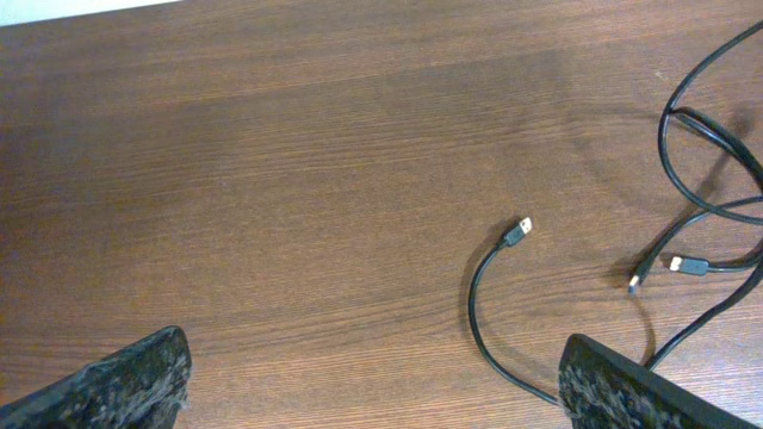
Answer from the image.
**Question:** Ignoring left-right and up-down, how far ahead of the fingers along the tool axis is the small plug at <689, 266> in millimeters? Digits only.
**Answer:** 216

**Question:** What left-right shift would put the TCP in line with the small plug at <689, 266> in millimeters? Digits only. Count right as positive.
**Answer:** 274

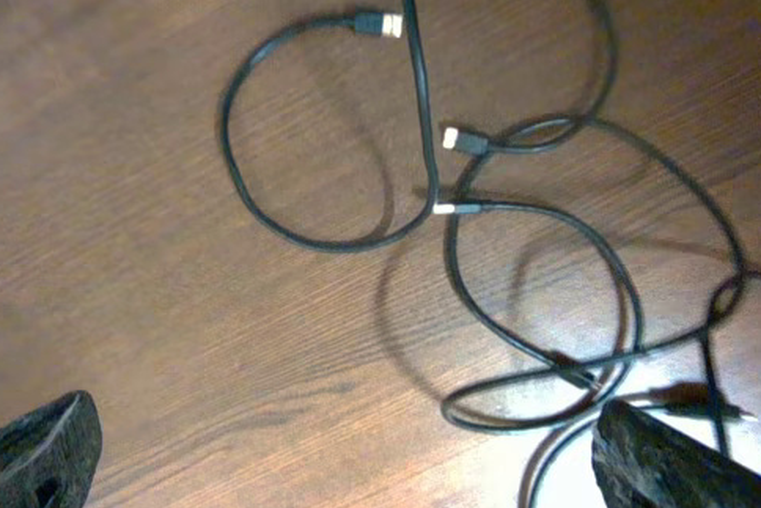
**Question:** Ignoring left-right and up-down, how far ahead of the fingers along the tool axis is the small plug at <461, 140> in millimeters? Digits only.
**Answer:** 270

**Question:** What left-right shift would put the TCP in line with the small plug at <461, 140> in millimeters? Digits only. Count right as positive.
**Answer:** 72

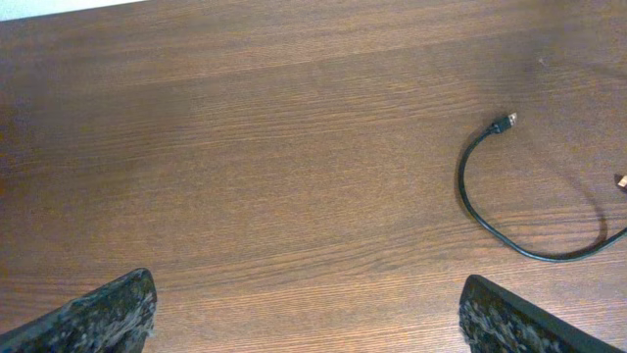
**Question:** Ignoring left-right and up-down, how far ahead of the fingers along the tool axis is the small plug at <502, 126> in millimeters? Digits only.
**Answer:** 294

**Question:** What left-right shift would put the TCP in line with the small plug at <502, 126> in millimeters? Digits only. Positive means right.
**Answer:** 223

